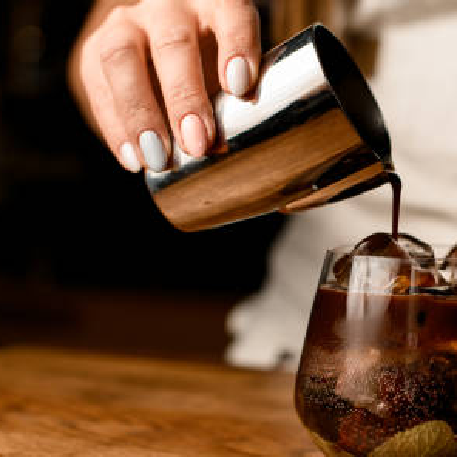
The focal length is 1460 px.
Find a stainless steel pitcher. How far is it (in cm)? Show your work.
Location: (281, 139)
Endpoints: (167, 216), (368, 87)
Apparent span = √((368 − 167)² + (216 − 87)²) = 239 px
Physical span ≈ 9.2 cm
Depth = focal length × physical span ÷ apparent span = 1460 × 9.2 ÷ 239 = 56.2 cm
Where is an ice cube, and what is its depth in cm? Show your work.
Location: (375, 266)
Endpoints: (334, 270), (411, 263)
Apparent span = √((411 − 334)² + (270 − 263)²) = 77 px
Physical span ≈ 2.8 cm
Depth = focal length × physical span ÷ apparent span = 1460 × 2.8 ÷ 77 = 53.1 cm
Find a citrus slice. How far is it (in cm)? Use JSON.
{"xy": [417, 450], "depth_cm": 52.3}
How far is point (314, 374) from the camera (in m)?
0.54
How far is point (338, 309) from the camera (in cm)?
53.3
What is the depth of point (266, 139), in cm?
55.8
